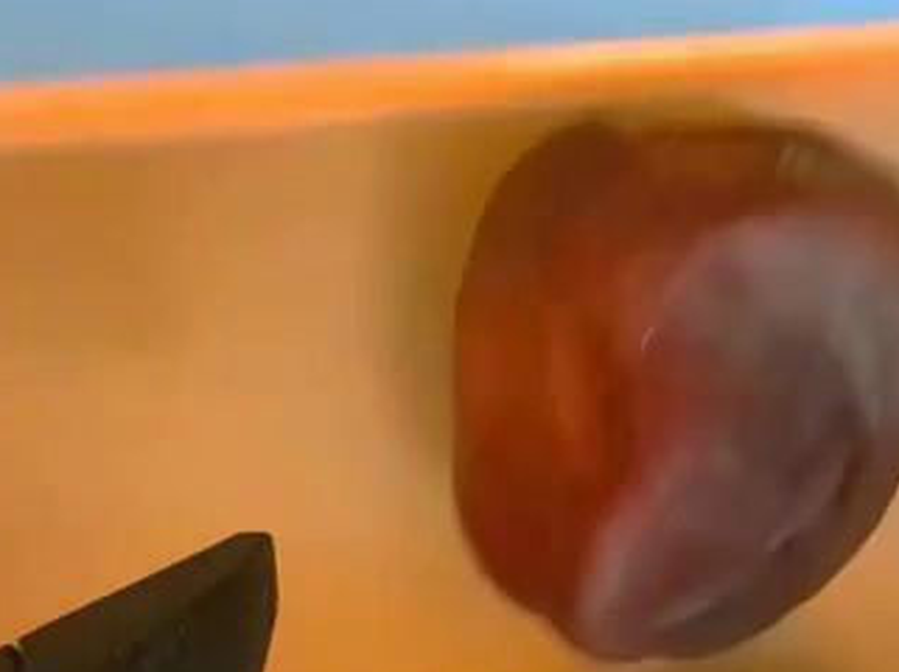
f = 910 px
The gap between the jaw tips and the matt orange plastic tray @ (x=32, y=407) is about 9.1 centimeters.
